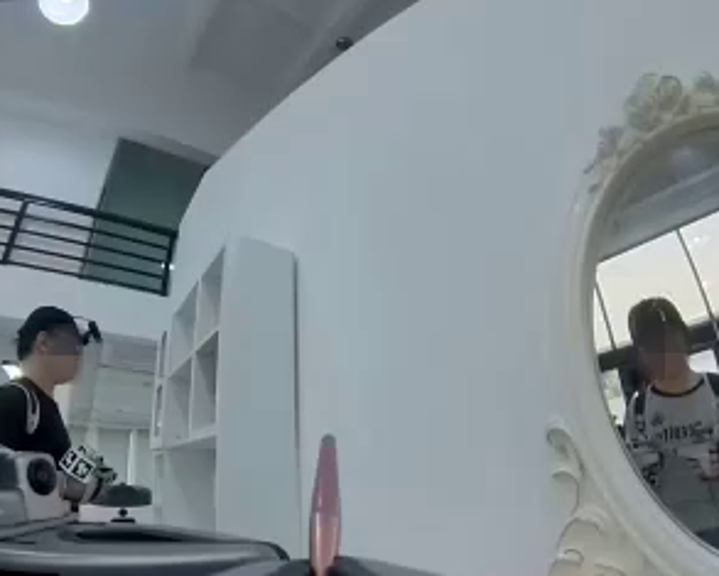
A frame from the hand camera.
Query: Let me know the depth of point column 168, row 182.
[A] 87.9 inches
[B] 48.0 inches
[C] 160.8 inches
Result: C
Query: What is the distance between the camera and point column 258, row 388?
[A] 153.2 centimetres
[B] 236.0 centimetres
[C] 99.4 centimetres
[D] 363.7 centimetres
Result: C
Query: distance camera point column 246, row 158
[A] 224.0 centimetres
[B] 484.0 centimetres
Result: A
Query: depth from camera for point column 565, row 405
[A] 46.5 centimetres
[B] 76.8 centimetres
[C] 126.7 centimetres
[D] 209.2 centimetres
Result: A
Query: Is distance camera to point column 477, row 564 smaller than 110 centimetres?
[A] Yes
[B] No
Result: A
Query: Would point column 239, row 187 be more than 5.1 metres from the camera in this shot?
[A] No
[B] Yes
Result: A
